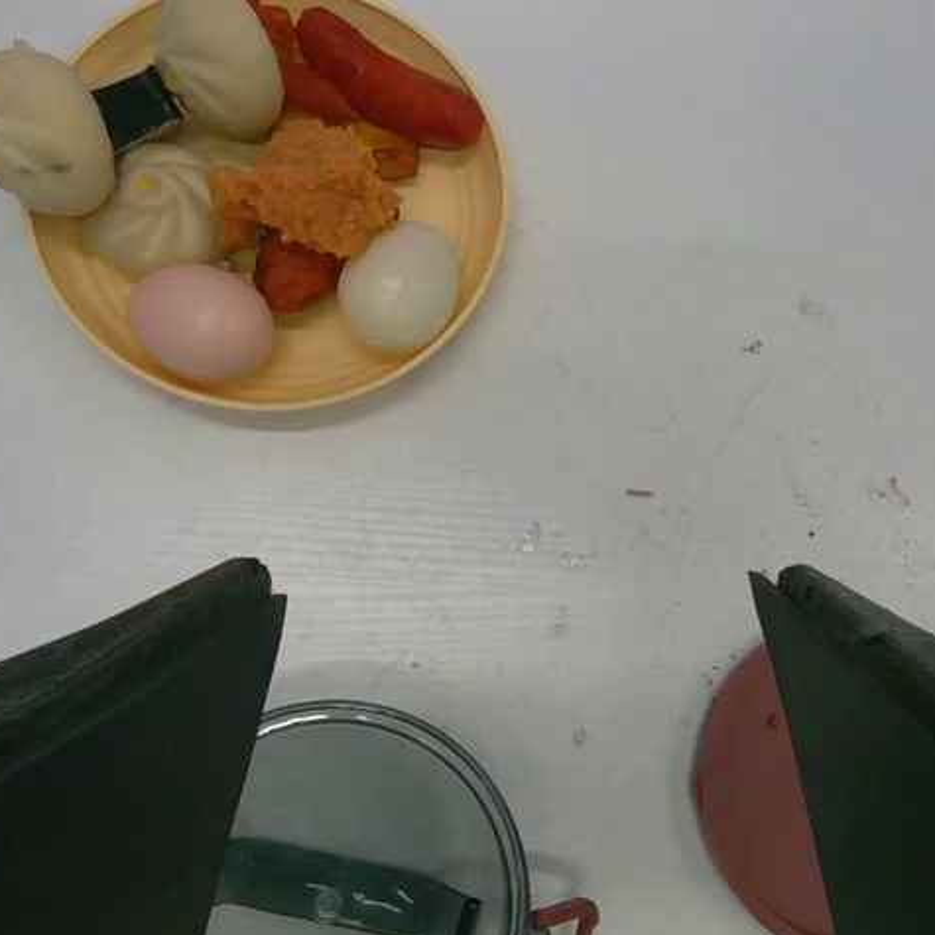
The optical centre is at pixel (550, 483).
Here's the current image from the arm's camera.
From the gripper's fingertips, what is the position of the food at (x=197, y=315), in millimetres? Axes: x right, y up, z backward. Answer: (-132, 82, -180)
